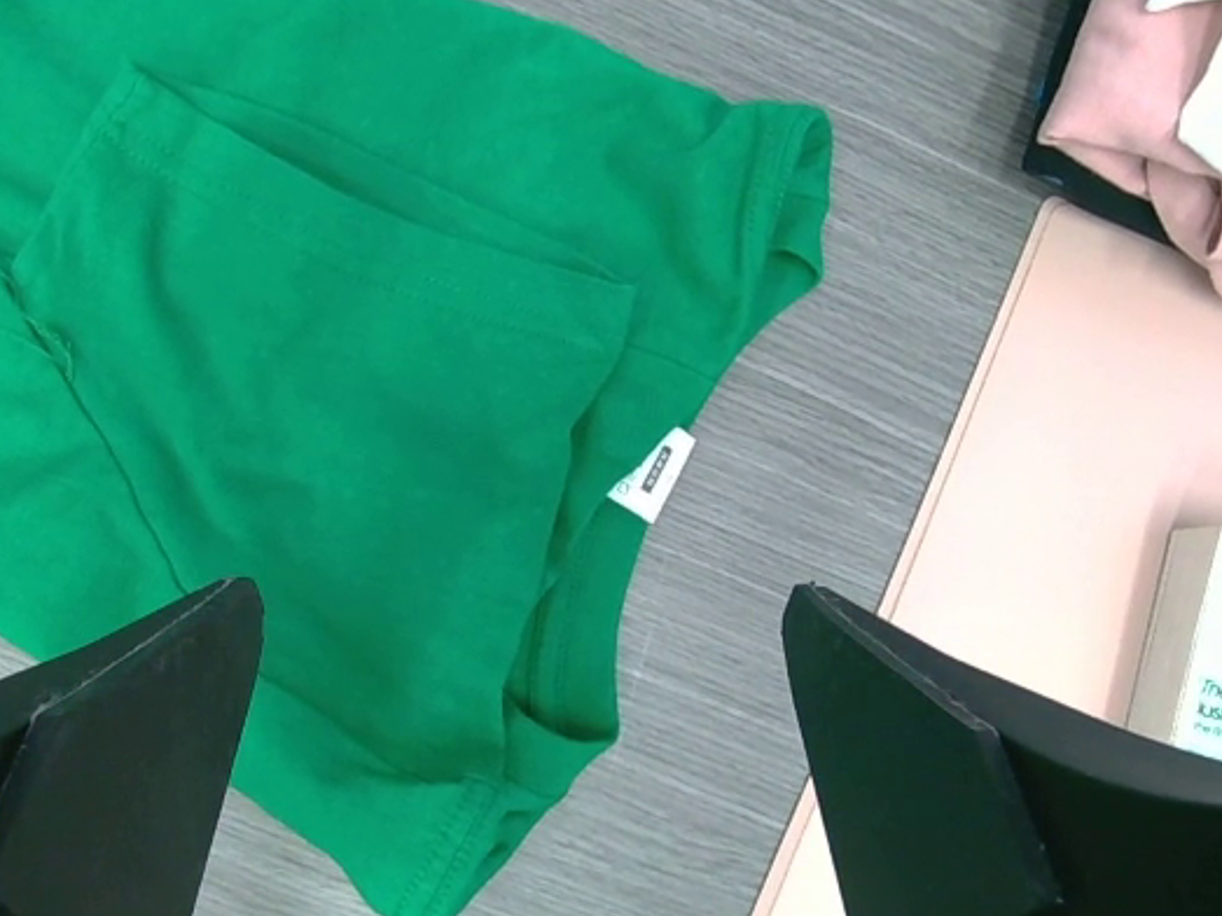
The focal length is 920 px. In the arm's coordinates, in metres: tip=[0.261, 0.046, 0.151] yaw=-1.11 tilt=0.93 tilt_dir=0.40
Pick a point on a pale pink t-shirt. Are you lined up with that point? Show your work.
Pale pink t-shirt: at (1148, 132)
Where the gripper would land, going straight down: (487, 575)
Gap right in the picture ≈ 0.184 m
Gap up in the picture ≈ 0.128 m
Picture right, in the arm's axes = (cos(yaw), sin(yaw)) = (cos(-1.11), sin(-1.11)) = (0.445, -0.896)
Picture up, in the arm's axes = (-sin(yaw), cos(yaw)) = (0.896, 0.445)
Move = gap right × picture right + gap up × picture up = 0.184 × (0.445, -0.896) + 0.128 × (0.896, 0.445) = (0.197, -0.108) m
Goal = tip + move = (0.261, 0.046) + (0.197, -0.108) = (0.458, -0.062) m
Distance to move = √(0.197² + (-0.108)²) = 0.225 m
Lined up (within 0.02 m)? 0.225 ≥ 0.02, so no
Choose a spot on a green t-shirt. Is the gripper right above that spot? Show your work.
Green t-shirt: at (297, 377)
Where the gripper would land, going straight down: (487, 575)
Gap right in the picture ≈ -0.056 m
Gap up in the picture ≈ 0.058 m
Picture right, in the arm's axes = (cos(yaw), sin(yaw)) = (cos(-1.11), sin(-1.11)) = (0.445, -0.896)
Picture up, in the arm's axes = (-sin(yaw), cos(yaw)) = (0.896, 0.445)
Move = gap right × picture right + gap up × picture up = -0.056 × (0.445, -0.896) + 0.058 × (0.896, 0.445) = (0.027, 0.076) m
Goal = tip + move = (0.261, 0.046) + (0.027, 0.076) = (0.288, 0.122) m
Distance to move = √(0.027² + 0.076²) = 0.081 m
Lined up (within 0.02 m)? 0.081 ≥ 0.02, so no
